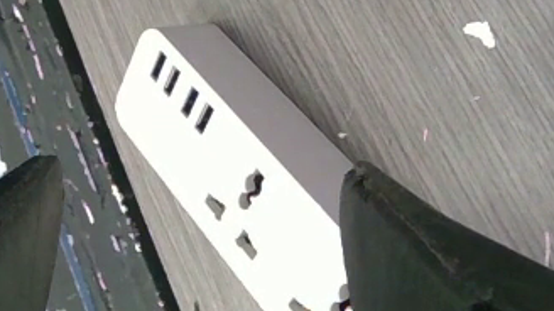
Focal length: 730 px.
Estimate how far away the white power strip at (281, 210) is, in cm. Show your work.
True size ≈ 5.7 cm
Opposite edges: (222, 256), (347, 160)
Size in the image = √((347 − 222)² + (256 − 160)²) = 158 px
Depth = focal length × true size ÷ size in the image = 730 × 5.7 ÷ 158 = 26.3 cm
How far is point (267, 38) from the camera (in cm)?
28.0
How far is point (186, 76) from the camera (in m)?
0.271
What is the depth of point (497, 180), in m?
0.216
